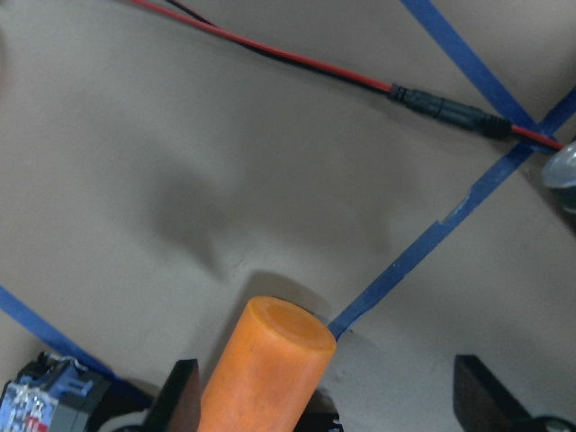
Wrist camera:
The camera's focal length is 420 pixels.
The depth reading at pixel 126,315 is 21.5 cm.
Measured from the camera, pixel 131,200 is 20.4 cm away.
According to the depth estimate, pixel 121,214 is 20.5 cm from the camera.
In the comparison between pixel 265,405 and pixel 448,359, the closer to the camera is pixel 265,405.
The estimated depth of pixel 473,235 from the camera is 21.6 cm.
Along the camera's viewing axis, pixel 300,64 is 19.6 cm out.
